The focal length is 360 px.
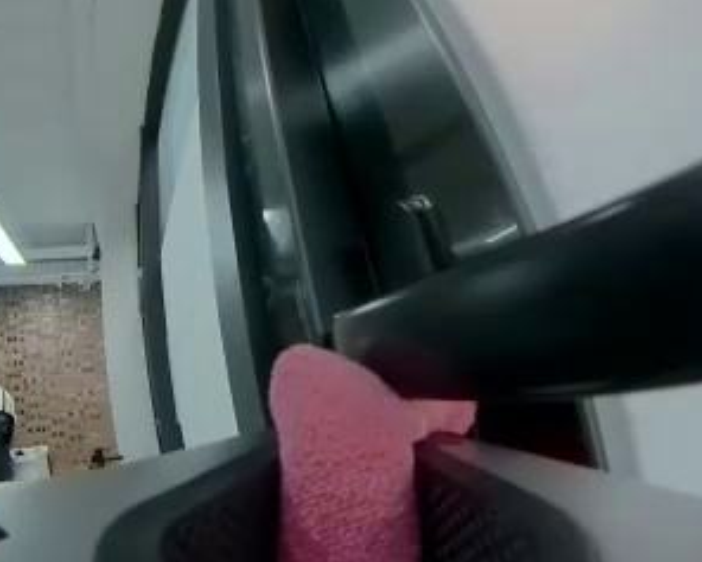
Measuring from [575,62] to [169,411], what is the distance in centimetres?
176.6

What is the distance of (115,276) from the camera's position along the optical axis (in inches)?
88.16

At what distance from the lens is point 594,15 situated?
83mm

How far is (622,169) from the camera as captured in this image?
86 millimetres

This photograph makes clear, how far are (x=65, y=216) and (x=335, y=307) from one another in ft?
10.606

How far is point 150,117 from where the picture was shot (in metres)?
1.616

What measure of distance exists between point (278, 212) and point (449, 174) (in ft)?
0.251

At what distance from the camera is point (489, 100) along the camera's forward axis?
0.119m

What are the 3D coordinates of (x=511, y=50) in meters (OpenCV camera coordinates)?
(0.059, -0.083, 0.110)

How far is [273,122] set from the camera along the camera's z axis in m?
0.160

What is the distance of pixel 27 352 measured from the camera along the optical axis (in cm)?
259.7

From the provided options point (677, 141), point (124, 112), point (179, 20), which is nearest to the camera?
point (677, 141)

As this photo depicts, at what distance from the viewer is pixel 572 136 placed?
0.320 ft

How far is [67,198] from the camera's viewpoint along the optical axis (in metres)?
2.185

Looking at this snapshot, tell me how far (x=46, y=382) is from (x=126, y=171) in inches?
85.38

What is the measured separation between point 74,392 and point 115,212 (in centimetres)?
175.2

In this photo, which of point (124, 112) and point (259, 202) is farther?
point (124, 112)

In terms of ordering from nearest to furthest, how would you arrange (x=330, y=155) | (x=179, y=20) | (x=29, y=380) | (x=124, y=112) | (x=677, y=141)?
(x=677, y=141), (x=330, y=155), (x=179, y=20), (x=124, y=112), (x=29, y=380)

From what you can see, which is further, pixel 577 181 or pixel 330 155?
pixel 330 155

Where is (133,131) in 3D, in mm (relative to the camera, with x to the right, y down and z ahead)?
(-1218, -819, 1723)

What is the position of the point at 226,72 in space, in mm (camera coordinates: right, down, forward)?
(-82, -135, 204)

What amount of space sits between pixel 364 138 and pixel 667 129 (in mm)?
119

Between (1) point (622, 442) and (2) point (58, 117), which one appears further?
(2) point (58, 117)
